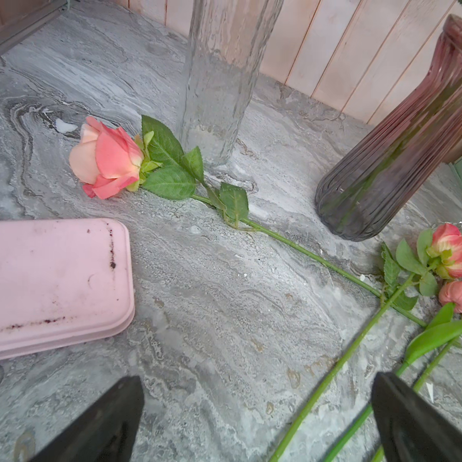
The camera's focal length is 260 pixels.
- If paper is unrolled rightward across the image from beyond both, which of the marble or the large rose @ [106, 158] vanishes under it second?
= the marble
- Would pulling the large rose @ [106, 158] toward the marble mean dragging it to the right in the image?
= yes
